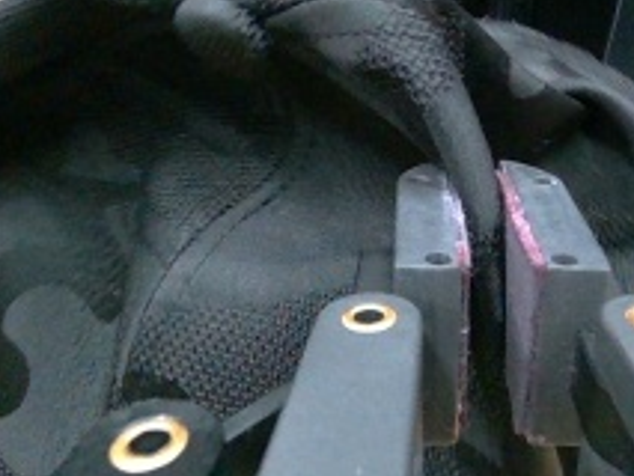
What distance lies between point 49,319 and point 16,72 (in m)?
0.05

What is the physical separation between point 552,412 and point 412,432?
3.2 cm

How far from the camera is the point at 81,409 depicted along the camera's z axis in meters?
0.12

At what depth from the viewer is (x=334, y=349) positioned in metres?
0.07

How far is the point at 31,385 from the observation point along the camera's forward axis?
128 millimetres

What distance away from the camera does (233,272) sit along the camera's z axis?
4.55 inches

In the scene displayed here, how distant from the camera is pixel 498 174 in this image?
11.4cm

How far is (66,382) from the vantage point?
0.13 metres

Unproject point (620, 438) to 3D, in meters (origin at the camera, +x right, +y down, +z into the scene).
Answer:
(0.031, 0.021, 0.064)

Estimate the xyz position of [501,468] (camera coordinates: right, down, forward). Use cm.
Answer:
(2.7, 3.4, 9.4)

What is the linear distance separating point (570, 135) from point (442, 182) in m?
0.04

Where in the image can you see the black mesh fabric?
(236, 138)

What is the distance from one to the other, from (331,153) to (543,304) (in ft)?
0.21

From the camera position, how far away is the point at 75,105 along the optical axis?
147 millimetres

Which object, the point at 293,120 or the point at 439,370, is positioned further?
the point at 293,120

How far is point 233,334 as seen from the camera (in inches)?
4.13

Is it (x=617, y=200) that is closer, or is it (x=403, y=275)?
(x=403, y=275)

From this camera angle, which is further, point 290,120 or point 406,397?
point 290,120
